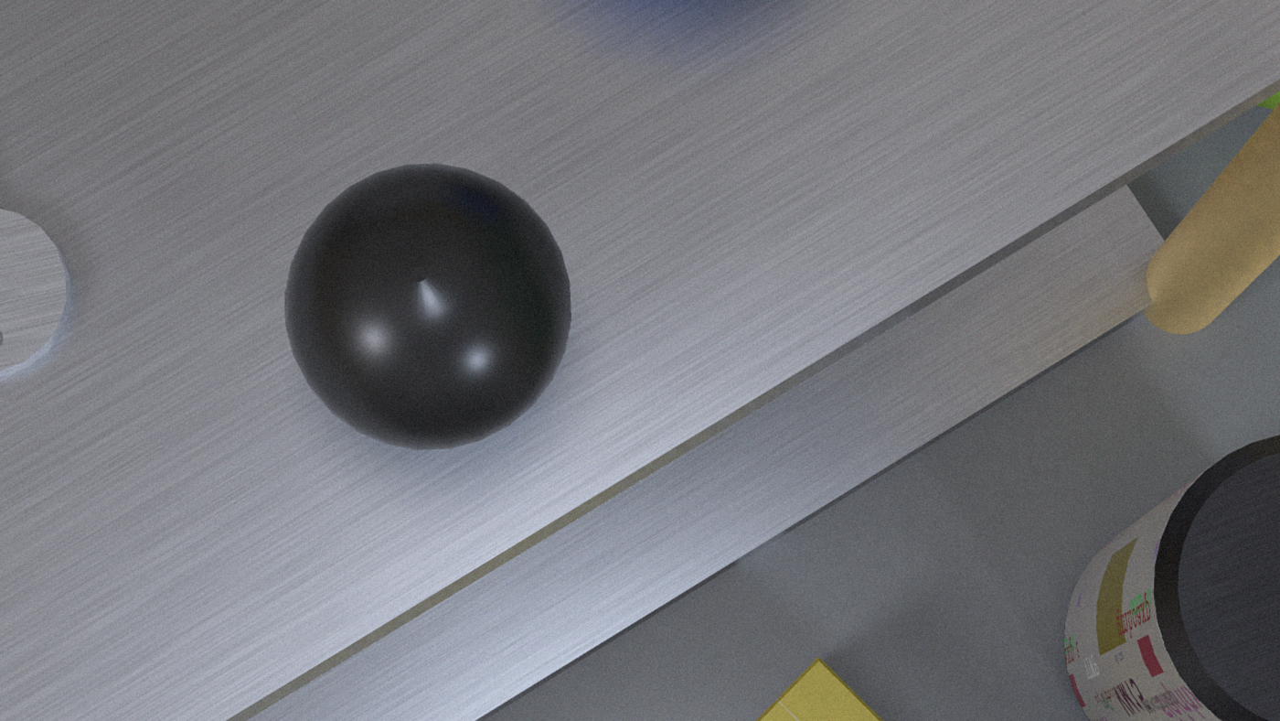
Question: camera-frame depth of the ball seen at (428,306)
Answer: 391 mm.

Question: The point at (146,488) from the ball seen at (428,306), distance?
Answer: 66 mm.

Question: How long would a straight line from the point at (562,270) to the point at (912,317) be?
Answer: 284 mm.

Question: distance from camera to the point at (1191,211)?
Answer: 635 mm.

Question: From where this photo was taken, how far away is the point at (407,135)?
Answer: 440 mm.

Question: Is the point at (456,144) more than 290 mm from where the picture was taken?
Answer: Yes.

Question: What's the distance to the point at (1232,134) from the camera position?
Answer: 705 mm.

